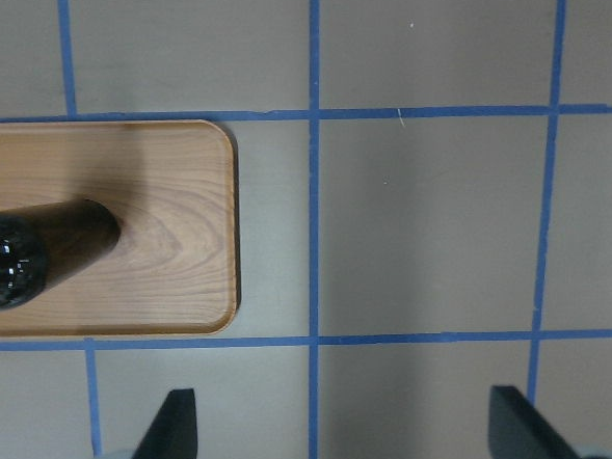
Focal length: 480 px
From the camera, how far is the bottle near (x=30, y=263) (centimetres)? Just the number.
34.3
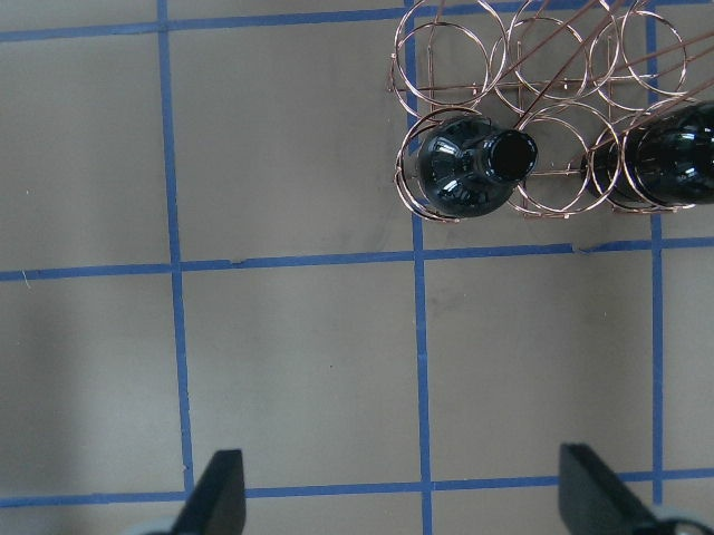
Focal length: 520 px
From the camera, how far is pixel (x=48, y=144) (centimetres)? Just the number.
52.0
